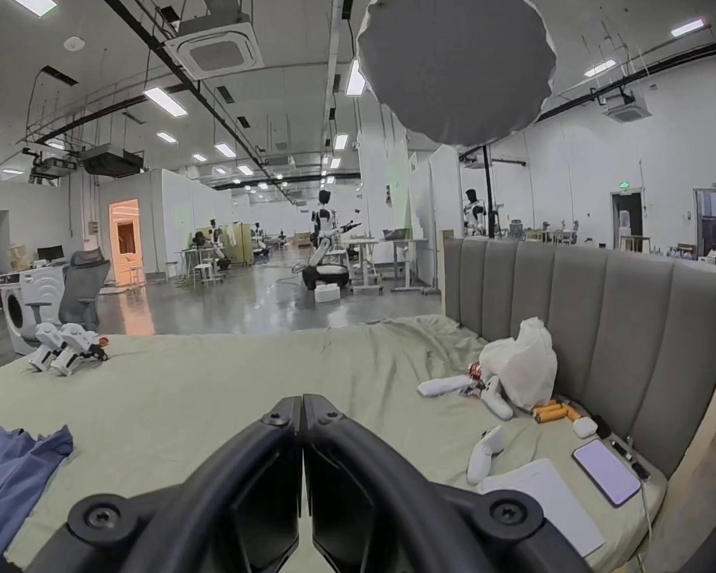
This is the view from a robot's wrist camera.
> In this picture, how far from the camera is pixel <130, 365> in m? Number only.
0.77
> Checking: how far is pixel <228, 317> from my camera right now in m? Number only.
3.16
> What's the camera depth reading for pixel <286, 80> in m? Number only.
5.77
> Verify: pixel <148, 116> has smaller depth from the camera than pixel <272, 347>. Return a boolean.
False
